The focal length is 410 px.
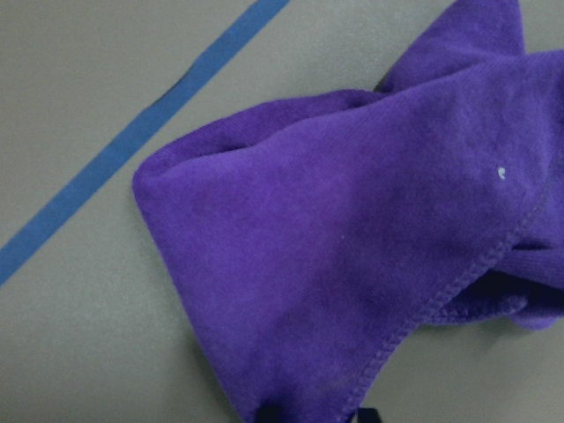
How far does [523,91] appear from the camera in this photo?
0.512ft

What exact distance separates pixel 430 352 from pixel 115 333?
13.1 cm

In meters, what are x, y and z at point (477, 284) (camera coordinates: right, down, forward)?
(0.078, 0.030, 0.163)

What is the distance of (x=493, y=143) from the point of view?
0.150 m

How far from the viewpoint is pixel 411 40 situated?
7.11 inches

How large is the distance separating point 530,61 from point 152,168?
0.150 m

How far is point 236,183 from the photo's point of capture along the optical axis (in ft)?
0.464

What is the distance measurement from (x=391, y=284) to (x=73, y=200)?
0.126m

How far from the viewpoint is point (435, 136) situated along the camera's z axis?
0.144 metres

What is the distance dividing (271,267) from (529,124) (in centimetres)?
11.3

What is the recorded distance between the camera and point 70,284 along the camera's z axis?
15.8 centimetres

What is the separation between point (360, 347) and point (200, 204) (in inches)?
3.11

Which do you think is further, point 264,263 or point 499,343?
point 499,343

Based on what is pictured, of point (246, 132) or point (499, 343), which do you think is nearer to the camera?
point (246, 132)

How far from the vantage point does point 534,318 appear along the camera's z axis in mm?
164

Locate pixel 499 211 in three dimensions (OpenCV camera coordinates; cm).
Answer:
(7.8, 0.0, 14.6)

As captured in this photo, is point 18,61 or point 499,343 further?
point 499,343

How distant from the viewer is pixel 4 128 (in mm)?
156

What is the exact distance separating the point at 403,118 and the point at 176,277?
0.098 meters

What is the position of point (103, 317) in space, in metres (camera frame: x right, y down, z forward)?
(-0.070, 0.042, 0.159)

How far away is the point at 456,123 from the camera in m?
0.145
